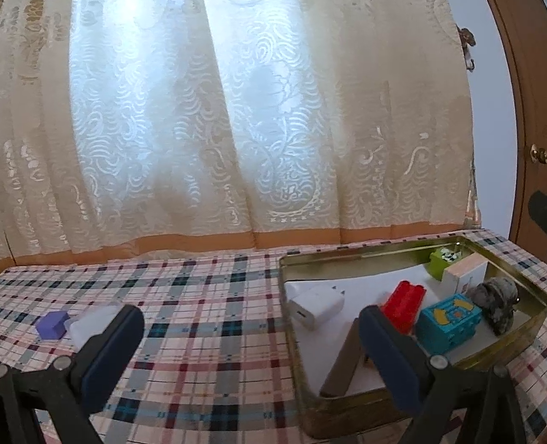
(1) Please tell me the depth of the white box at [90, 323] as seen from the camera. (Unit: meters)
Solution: 0.217
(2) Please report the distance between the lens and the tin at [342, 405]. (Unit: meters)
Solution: 0.115
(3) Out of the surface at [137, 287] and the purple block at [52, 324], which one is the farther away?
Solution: surface at [137, 287]
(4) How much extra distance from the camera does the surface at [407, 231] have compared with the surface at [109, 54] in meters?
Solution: 0.143
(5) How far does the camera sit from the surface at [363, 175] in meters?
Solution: 0.411
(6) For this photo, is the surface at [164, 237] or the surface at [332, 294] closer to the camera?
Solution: surface at [332, 294]
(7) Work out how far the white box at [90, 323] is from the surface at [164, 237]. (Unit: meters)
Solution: 0.228
